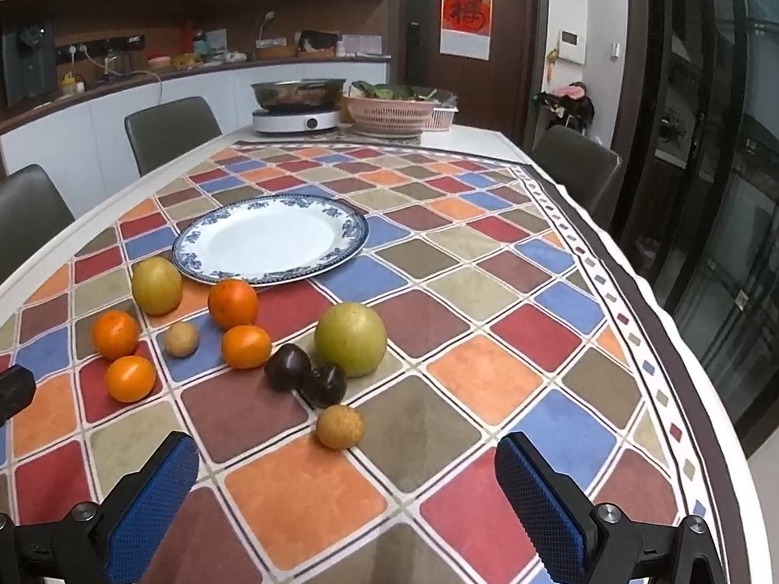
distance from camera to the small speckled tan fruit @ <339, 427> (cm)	19
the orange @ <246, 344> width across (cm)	3
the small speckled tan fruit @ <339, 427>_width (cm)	3
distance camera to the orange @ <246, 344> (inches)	9
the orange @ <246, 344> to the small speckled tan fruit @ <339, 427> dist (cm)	9
